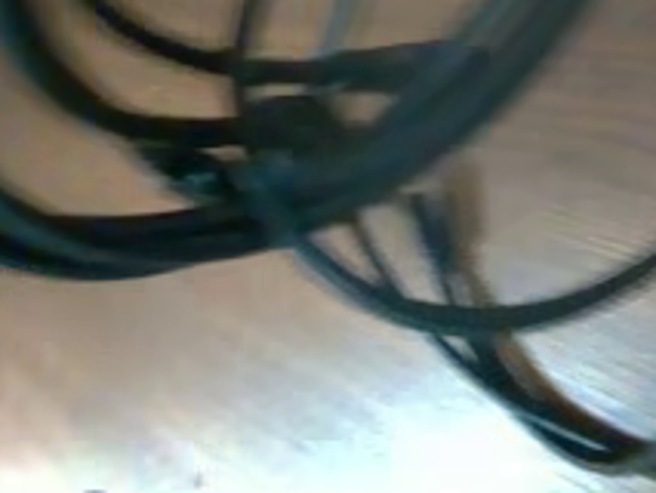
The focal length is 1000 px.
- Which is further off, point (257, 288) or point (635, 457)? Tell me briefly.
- point (257, 288)
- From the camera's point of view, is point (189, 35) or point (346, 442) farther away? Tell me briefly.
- My answer is point (189, 35).
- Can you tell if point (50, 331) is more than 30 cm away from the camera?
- Yes
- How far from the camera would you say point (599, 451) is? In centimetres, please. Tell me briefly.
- Its depth is about 28.3 cm.
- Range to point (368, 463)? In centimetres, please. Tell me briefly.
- About 37.5 cm.
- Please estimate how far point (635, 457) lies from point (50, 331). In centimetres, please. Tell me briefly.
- Roughly 43.8 cm.
